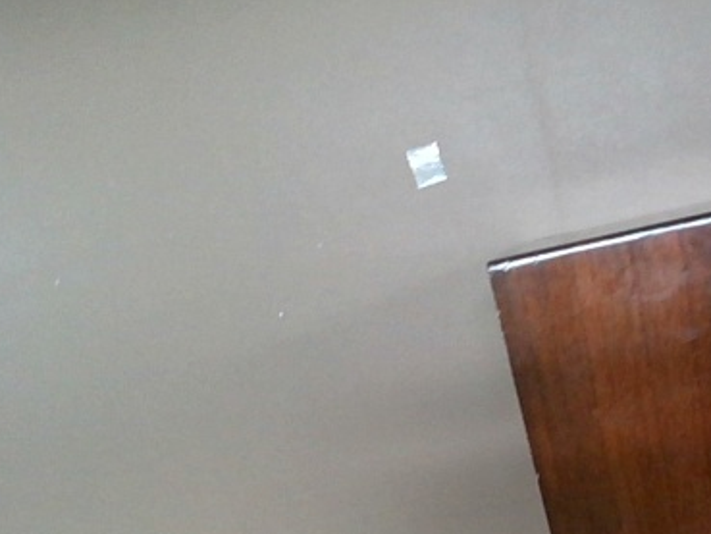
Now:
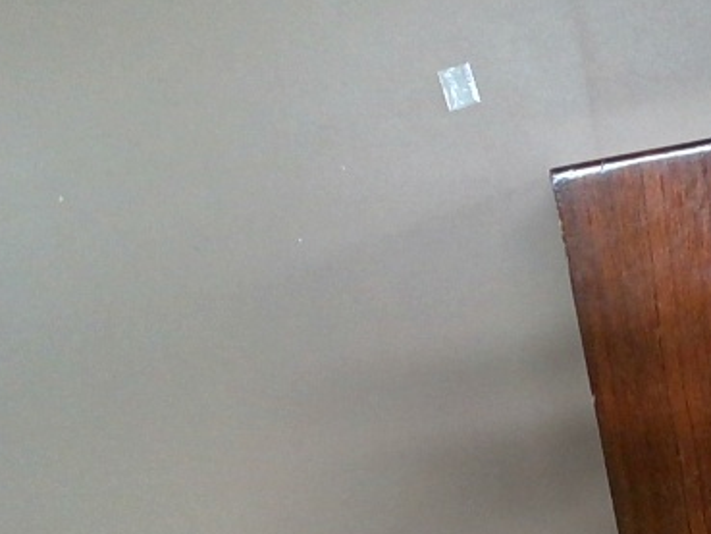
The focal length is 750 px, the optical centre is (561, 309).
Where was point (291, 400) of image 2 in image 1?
[277, 466]
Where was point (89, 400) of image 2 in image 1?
[86, 470]
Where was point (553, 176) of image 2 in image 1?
[490, 268]
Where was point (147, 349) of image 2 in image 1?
[140, 421]
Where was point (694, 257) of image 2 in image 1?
[627, 341]
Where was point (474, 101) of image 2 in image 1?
[442, 178]
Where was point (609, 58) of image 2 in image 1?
[569, 133]
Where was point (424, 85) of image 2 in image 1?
[394, 165]
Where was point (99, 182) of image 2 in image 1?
[92, 265]
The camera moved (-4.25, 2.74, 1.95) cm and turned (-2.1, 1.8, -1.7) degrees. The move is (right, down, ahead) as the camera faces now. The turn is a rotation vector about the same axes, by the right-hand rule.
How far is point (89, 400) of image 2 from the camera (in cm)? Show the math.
In image 1: (86, 470)
Lens distortion: small
Without the rotation = (86, 470) rotated by (2.1, -1.8, 1.7) degrees = (51, 430)
Shift in x = 51 - 89 = -38 px
Pixels from centre = 51 - 561 = -510 px
Depth = (focal length * move right - pixels from centre * move ahead) / shift = (750 * (-4.25) - (-510) * 1.95) / (-38) = (-3187.5 - (-994.5)) / (-38) = -2193 / (-38) = 57.7 cm
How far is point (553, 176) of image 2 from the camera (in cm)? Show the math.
In image 1: (490, 268)
Lens distortion: small
Without the rotation = (490, 268) rotated by (2.1, -1.8, 1.7) degrees = (468, 238)
Shift in x = 468 - 553 = -85 px
Pixels from centre = 468 - 561 = -93 px
Depth = (focal length * move right - pixels from centre * move ahead) / shift = (750 * (-4.25) - (-93) * 1.95) / (-85) = (-3187.5 - (-181.35)) / (-85) = -3006.15 / (-85) = 35.4 cm
